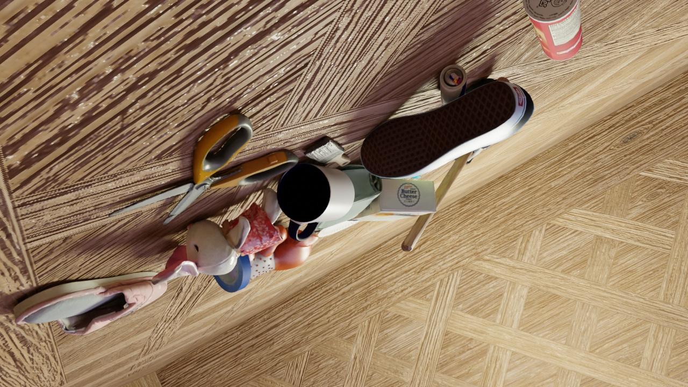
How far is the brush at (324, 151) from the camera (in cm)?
67.9
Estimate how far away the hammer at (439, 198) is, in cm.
96.3
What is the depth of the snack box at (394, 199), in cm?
92.2
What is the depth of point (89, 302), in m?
0.69
